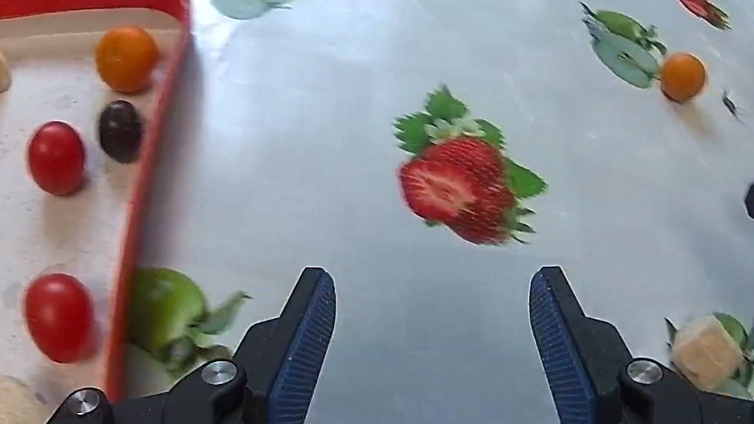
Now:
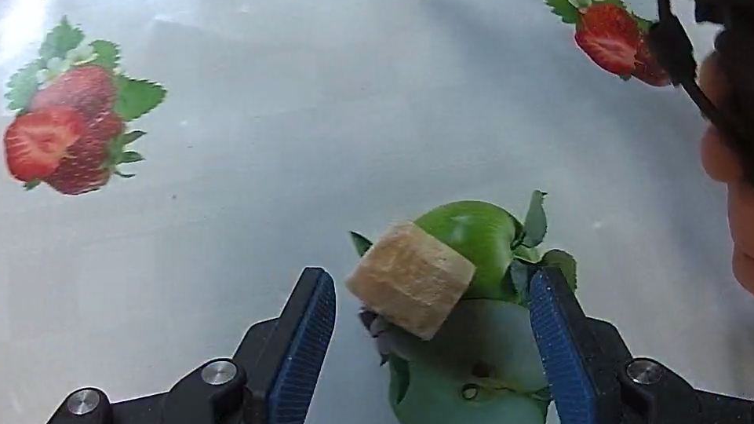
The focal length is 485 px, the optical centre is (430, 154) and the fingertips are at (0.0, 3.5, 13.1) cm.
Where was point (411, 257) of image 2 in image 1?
[721, 340]
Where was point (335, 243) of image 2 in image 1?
[657, 323]
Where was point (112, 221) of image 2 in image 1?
[512, 275]
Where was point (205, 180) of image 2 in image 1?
[581, 262]
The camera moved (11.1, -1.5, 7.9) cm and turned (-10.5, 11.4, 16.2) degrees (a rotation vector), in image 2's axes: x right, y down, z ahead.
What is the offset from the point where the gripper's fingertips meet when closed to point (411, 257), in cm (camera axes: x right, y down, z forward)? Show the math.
In image 1: (721, 340)
Lens distortion: too large to triangulate
Depth ≈ 13.2 cm
Right of the camera = (x − centre x) × depth / focal length = (411 − 430) × 13.2 / 485 = -0.5 cm
Down from the camera = (y − centre y) × depth / focal length = (257 − 154) × 13.2 / 485 = 2.8 cm
From the fingertips = (right, down, depth) − fingertips = (-0.5, 2.8, 13.2) − (0.0, 3.5, 13.1) = (-0.5, -0.7, 0.1) cm
Between the fingers? yes
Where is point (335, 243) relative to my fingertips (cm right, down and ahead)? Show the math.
In image 1: (657, 323)
Lens distortion: too large to triangulate
Depth ≈ 15.6 cm
Right of the camera = (x − centre x) × depth / focal length = (335 − 430) × 15.6 / 485 = -3.1 cm
Down from the camera = (y − centre y) × depth / focal length = (243 − 154) × 15.6 / 485 = 2.9 cm
From the fingertips = (right, down, depth) − fingertips = (-3.1, 2.9, 15.6) − (0.0, 3.5, 13.1) = (-3.1, -0.6, 2.5) cm
Between the fingers? no
